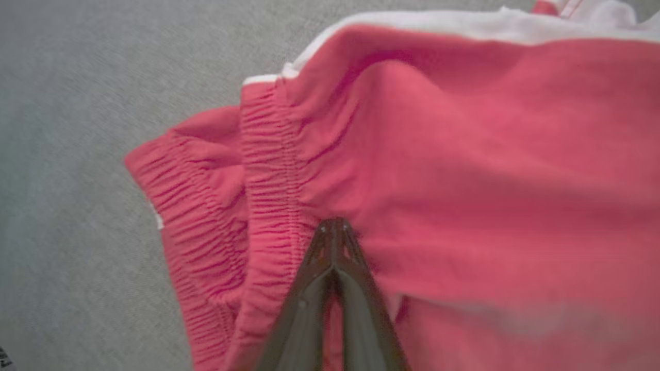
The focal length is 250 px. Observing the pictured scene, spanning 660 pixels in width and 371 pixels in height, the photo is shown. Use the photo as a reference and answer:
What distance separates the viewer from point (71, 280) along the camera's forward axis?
0.123m

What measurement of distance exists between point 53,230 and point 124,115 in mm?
73

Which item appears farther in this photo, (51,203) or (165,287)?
(51,203)

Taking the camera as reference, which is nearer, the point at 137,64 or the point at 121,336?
the point at 121,336

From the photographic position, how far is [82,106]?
14.4 cm

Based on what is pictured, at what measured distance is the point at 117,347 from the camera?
112 mm

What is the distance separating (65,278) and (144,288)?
0.052 m

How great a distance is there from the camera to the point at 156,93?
136mm

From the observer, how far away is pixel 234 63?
0.434ft

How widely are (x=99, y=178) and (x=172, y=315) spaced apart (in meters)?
0.085

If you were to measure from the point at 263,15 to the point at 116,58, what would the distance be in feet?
0.314

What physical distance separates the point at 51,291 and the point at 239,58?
0.157 metres

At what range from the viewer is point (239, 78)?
12.9 centimetres

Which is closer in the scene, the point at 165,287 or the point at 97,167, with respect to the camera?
the point at 165,287

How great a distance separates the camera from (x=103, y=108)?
0.141m

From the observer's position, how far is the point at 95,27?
6.35 inches

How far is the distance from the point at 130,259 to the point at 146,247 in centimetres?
1.0

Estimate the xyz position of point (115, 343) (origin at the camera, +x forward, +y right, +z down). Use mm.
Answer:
(113, -100, 64)

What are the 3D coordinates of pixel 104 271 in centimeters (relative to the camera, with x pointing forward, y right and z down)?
(12.0, -11.1, 3.2)

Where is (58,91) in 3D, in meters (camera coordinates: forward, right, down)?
(0.152, -0.174, -0.073)

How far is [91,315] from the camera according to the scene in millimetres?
117
